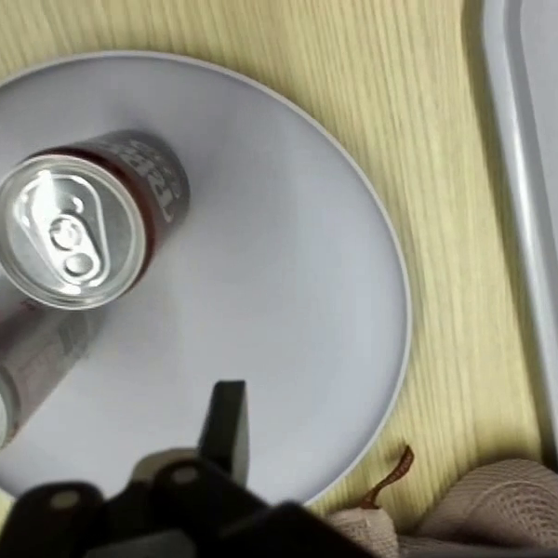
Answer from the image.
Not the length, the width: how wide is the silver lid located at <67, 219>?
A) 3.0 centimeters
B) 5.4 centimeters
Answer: B) 5.4 centimeters
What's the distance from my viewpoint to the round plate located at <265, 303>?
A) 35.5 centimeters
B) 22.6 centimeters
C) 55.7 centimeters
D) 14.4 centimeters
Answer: A) 35.5 centimeters
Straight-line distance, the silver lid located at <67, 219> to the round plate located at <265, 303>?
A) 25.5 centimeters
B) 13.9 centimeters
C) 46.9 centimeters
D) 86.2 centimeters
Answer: B) 13.9 centimeters
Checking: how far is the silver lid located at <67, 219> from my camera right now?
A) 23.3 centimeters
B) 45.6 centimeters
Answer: A) 23.3 centimeters
